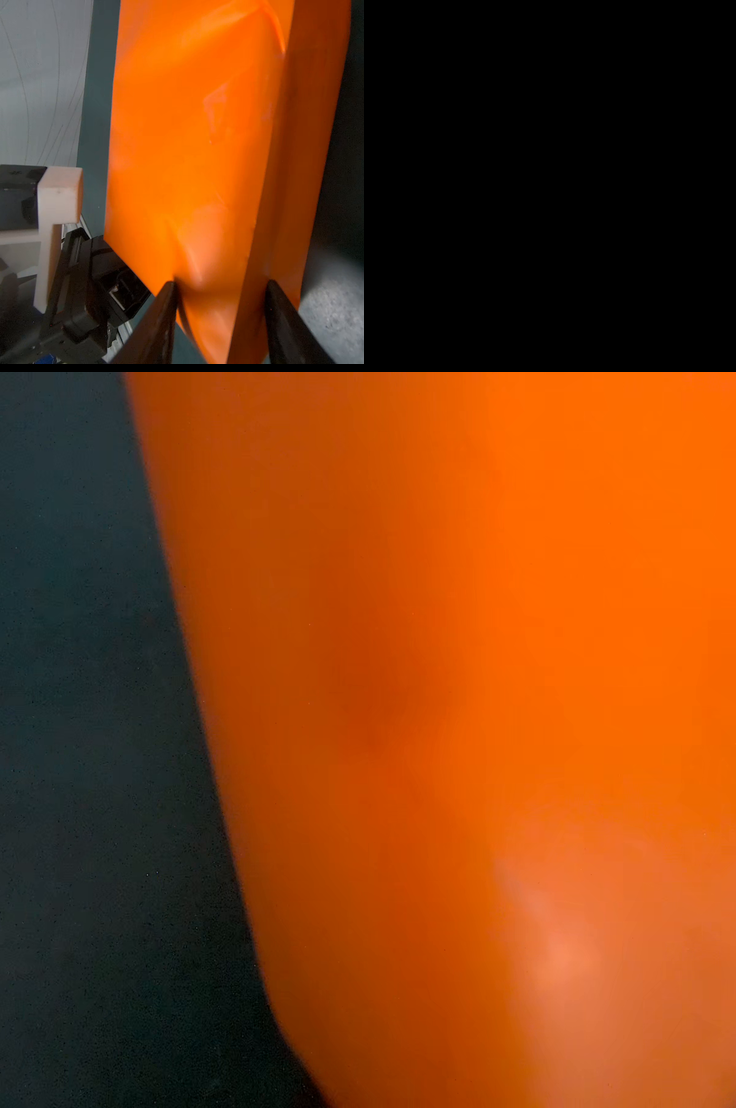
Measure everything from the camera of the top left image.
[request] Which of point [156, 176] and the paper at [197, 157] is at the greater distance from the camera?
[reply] Point [156, 176]
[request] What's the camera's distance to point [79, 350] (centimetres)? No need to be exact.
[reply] 16 centimetres
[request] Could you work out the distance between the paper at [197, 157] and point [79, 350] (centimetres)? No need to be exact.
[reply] 16 centimetres
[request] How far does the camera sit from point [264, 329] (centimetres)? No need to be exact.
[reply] 8 centimetres
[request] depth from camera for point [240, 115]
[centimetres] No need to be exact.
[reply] 6 centimetres
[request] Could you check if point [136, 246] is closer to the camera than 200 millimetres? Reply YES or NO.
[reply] YES
